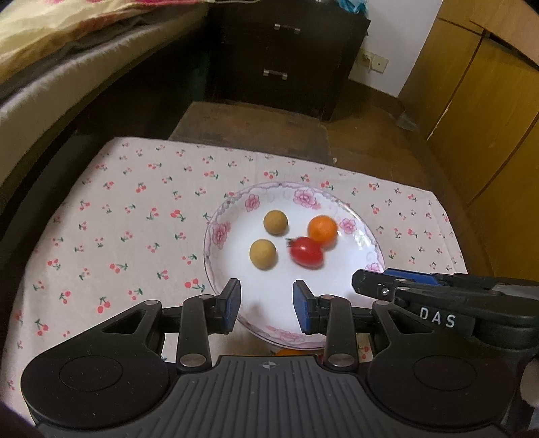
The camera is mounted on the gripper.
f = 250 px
[request] width of the small orange @ <322, 227>? Tell me briefly.
[reply] Close to 3.4 cm.
[request] what depth is the flowered white plate @ <266, 311> at
Tell me briefly.
[reply] The depth is 22.8 cm.
[request] Guess how far the cherry-print cloth @ <124, 241> is from the lens. Tell me briefly.
[reply] The depth is 24.2 cm.
[request] Range to the small orange @ <322, 227>? Tell me briefly.
[reply] About 26.3 cm.
